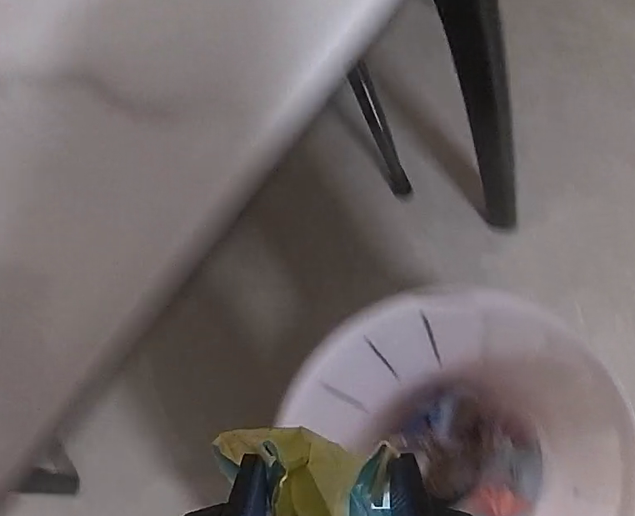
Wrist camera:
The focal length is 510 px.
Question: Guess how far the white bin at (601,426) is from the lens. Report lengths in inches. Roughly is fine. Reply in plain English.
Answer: The white bin at (601,426) lies at roughly 12 in from the camera.

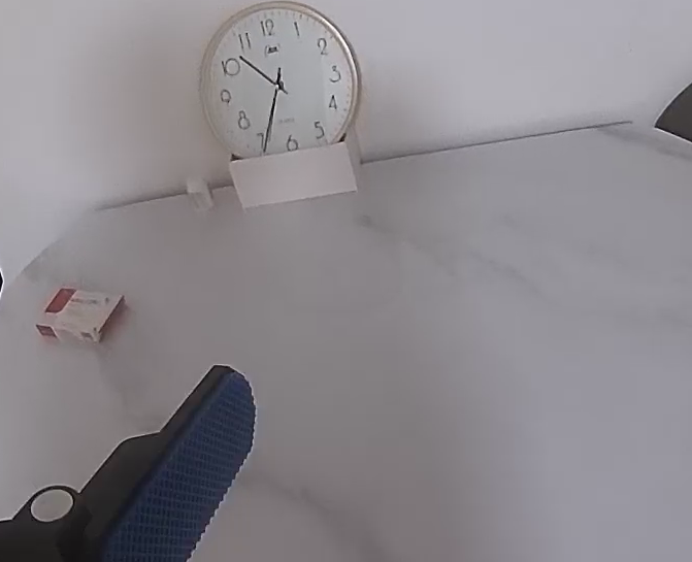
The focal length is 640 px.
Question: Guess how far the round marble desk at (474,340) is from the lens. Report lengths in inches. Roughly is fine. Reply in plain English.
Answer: The round marble desk at (474,340) lies at roughly 27 in from the camera.

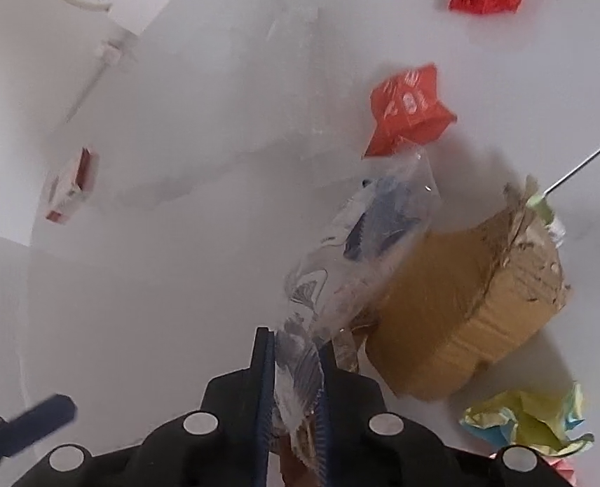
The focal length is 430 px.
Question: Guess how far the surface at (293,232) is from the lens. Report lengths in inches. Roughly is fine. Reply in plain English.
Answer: The surface at (293,232) lies at roughly 11 in from the camera.

